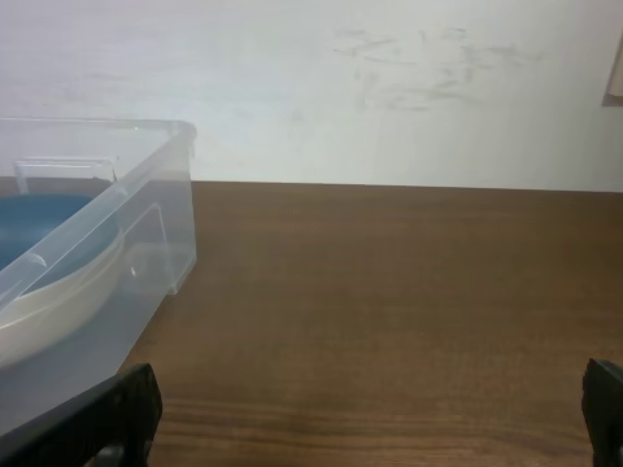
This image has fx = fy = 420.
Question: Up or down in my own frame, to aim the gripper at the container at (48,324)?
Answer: In the gripper's frame, the vertical direction toward the container at (48,324) is down.

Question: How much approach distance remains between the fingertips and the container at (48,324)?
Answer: The approach depth from the fingertips to the container is about 11.0 cm.

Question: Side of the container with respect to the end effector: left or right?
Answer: Relative to my fingers, the container is on my left.

